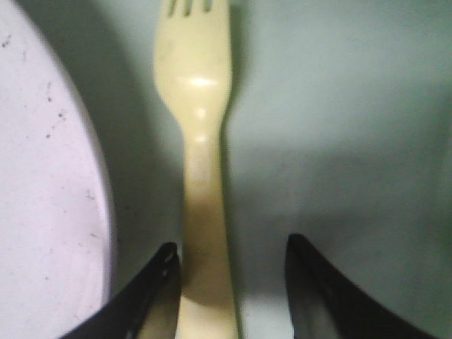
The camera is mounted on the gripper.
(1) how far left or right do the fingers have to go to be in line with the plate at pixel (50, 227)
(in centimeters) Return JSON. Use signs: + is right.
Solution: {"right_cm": -6.5}
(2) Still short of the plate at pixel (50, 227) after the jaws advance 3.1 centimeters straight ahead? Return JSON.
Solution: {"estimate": false}
